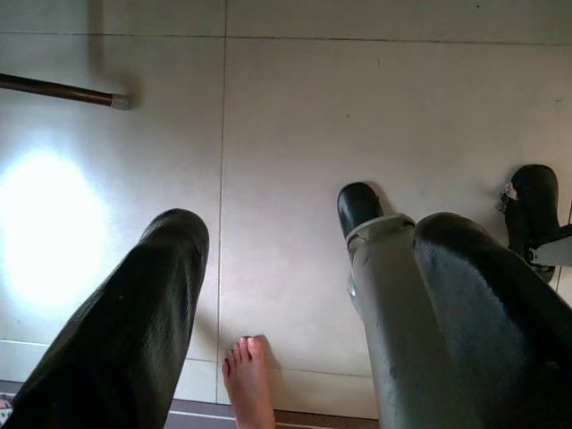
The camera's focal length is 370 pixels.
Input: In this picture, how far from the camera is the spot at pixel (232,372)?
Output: 67.0cm
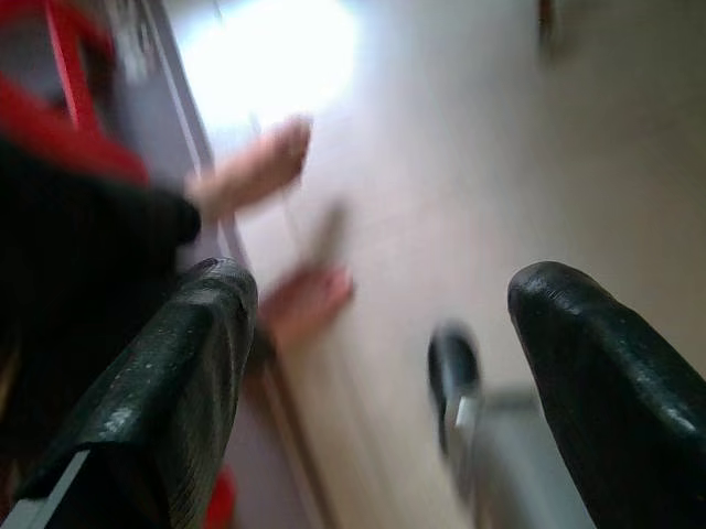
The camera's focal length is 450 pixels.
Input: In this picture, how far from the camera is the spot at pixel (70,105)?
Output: 67.1cm
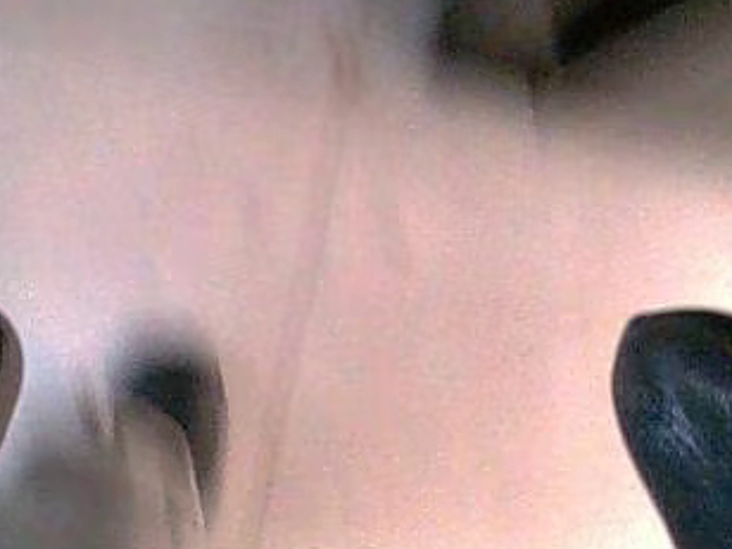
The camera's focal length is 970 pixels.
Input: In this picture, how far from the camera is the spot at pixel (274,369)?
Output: 61.6cm
